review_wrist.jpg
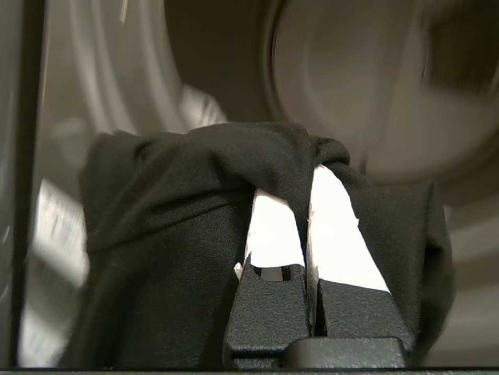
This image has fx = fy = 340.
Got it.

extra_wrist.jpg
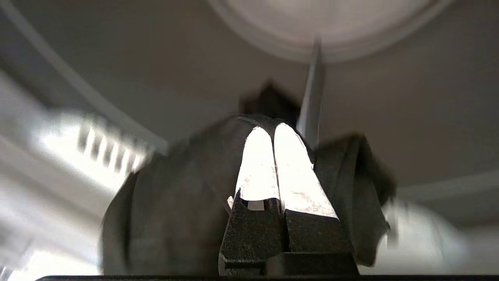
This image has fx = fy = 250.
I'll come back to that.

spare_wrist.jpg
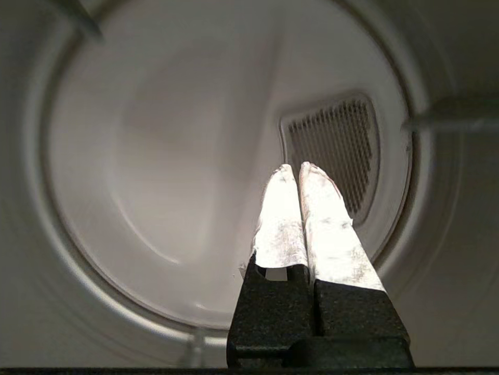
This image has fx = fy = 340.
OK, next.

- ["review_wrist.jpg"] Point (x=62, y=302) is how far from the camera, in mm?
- It's 491 mm away.
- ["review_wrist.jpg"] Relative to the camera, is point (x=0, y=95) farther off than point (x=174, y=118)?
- yes
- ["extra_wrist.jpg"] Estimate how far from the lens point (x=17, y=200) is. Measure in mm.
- I'd say 220 mm.
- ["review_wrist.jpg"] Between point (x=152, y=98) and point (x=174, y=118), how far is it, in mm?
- Roughly 33 mm in a straight line.
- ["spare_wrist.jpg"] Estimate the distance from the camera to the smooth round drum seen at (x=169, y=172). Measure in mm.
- Estimated at 567 mm.
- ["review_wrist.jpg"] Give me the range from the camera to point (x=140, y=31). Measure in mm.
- Close to 347 mm.
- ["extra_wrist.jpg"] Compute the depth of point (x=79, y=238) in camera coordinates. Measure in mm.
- 246 mm from the camera.
